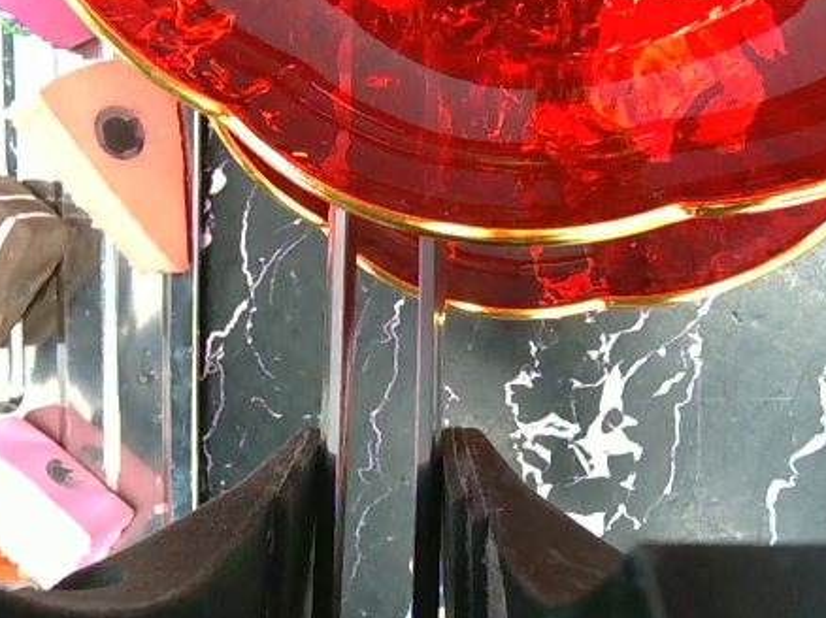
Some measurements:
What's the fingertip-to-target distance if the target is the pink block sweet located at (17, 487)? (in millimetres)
199 mm from the fingertips.

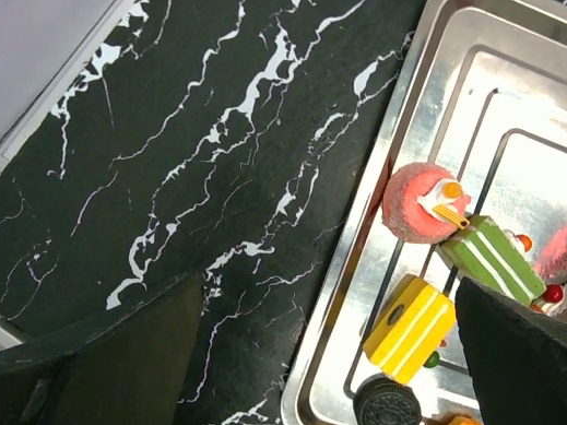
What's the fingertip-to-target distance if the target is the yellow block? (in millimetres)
146 mm from the fingertips.

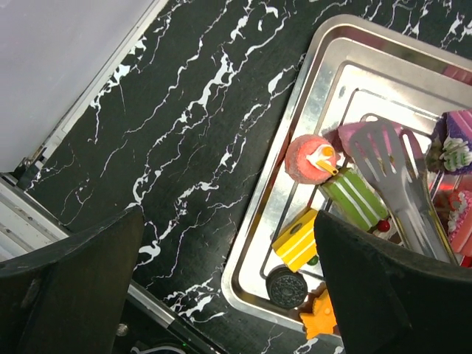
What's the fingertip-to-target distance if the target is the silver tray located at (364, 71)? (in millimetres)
265 mm from the fingertips.

